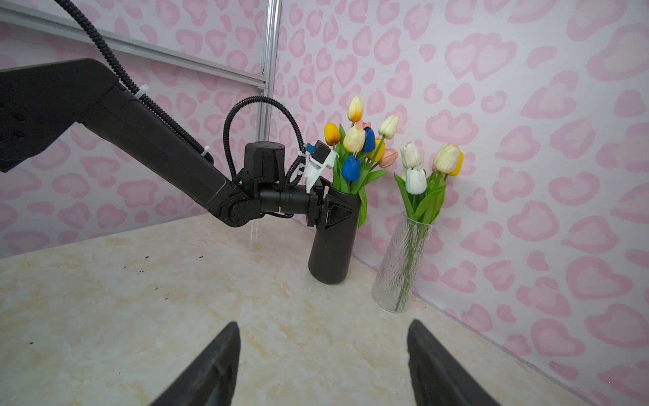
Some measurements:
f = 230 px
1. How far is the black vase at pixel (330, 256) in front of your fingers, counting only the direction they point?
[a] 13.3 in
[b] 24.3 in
a
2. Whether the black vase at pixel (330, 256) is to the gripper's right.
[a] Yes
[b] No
a
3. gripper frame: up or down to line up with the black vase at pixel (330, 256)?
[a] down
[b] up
a
